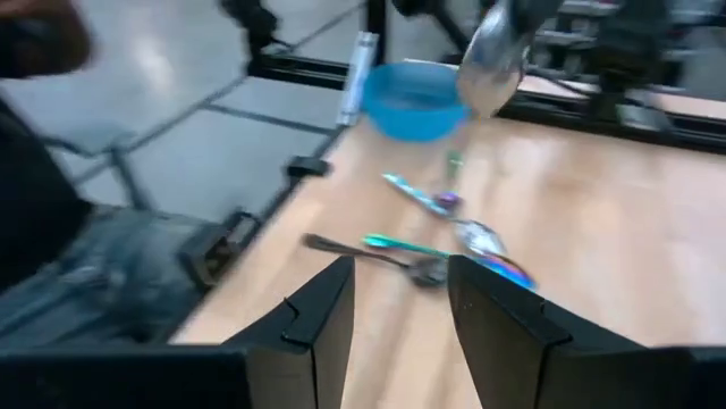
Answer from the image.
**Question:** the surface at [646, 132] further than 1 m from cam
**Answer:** No

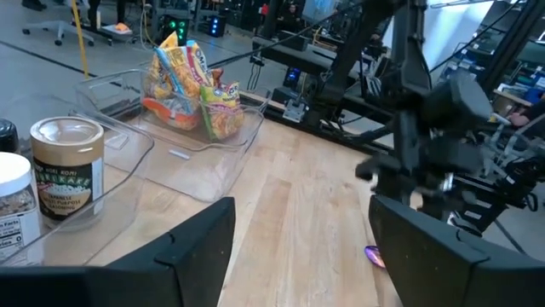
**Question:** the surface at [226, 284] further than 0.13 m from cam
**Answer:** Yes

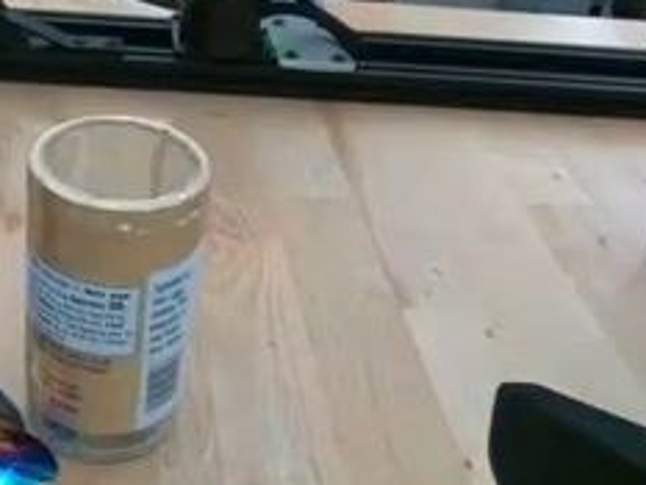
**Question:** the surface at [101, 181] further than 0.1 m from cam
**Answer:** Yes

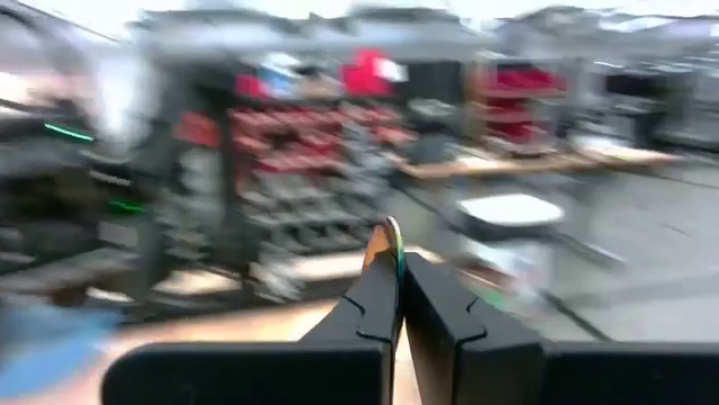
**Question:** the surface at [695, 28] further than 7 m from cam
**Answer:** No

